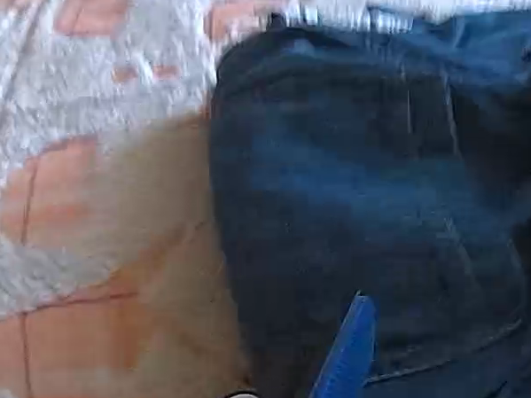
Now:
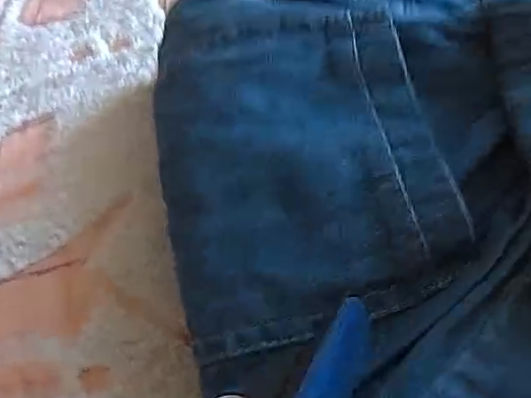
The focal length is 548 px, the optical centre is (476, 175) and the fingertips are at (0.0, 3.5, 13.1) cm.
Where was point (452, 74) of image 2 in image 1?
[500, 137]
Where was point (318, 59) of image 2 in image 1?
[373, 118]
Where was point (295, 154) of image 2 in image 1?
[349, 206]
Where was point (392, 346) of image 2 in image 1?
out of view
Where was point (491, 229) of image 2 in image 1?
out of view
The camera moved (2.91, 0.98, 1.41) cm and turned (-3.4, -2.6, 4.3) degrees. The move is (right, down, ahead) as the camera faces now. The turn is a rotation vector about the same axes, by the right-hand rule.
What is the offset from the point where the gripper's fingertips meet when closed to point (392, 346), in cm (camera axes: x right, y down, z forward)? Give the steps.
Match in image 1: out of view, so can't triangulate
Estimated depth ≈ 12.9 cm
Right of the camera ≈ -2.1 cm
Down from the camera ≈ 4.2 cm
Offset = (right, down, depth) − fingertips = (-2.1, 4.2, 12.9) − (0.0, 3.5, 13.1) = (-2.1, 0.7, -0.2) cm
Between the fingers? maybe
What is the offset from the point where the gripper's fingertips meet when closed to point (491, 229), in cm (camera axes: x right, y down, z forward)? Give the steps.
Match in image 1: out of view, so can't triangulate
Estimated depth ≈ 15.2 cm
Right of the camera = (x − centre x) × depth ÷ focal length = (491 − 476) × 15.2 ÷ 548 = 0.4 cm
Down from the camera = (y − centre y) × depth ÷ focal length = (229 − 175) × 15.2 ÷ 548 = 1.5 cm
Offset = (right, down, depth) − fingertips = (0.4, 1.5, 15.2) − (0.0, 3.5, 13.1) = (0.4, -2.0, 2.1) cm
Between the fingers? no
